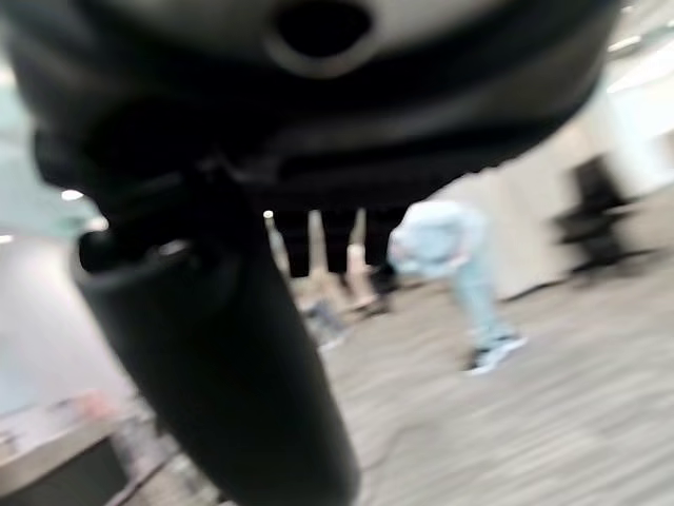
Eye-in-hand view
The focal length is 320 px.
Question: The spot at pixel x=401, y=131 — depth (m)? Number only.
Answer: 0.052

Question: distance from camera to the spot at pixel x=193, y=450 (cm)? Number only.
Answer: 7.0

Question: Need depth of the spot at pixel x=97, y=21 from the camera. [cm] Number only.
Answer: 4.0

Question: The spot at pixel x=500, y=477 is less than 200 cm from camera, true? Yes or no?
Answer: Yes

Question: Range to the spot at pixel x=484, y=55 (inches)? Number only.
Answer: 1.7

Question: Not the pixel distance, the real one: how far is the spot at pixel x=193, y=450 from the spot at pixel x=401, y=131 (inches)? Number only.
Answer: 3.0

